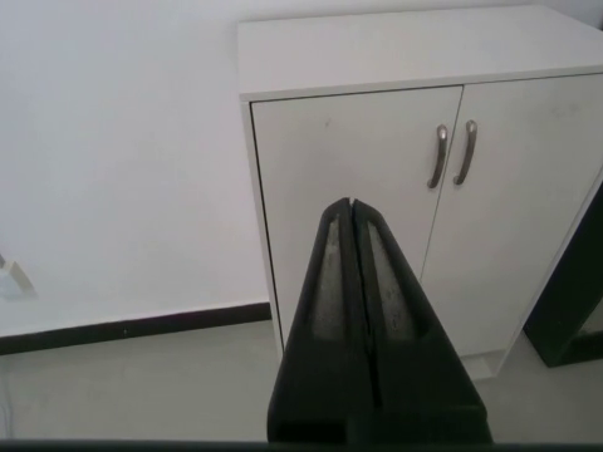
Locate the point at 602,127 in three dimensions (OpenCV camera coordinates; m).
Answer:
(0.412, -0.135, 0.546)

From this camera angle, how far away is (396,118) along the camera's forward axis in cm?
48.7

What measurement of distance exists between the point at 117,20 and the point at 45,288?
2.149ft

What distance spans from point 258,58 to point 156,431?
0.862m

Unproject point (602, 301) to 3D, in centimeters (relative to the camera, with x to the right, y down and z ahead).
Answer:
(63.7, 16.1, 83.9)

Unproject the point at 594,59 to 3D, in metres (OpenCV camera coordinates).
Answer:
(0.365, -0.207, 0.497)

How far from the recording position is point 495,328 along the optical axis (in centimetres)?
85.6

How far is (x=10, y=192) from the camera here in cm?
81.2

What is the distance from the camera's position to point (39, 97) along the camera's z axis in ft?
2.317

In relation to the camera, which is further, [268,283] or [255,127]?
[268,283]

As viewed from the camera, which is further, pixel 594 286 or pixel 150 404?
pixel 150 404

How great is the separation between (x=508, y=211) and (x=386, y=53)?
1.008 feet

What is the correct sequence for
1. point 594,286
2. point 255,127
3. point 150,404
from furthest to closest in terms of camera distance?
point 150,404 → point 594,286 → point 255,127

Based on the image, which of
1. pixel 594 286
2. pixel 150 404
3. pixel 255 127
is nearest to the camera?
pixel 255 127

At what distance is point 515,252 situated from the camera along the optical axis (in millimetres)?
697

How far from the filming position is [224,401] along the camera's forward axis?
100.6 cm

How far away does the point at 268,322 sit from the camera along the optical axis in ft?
3.794

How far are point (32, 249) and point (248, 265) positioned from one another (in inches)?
18.42

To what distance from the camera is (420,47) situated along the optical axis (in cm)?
54.3

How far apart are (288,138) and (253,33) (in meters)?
0.238

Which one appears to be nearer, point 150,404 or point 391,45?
point 391,45

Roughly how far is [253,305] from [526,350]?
2.435 feet

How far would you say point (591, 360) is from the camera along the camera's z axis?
3.395 feet
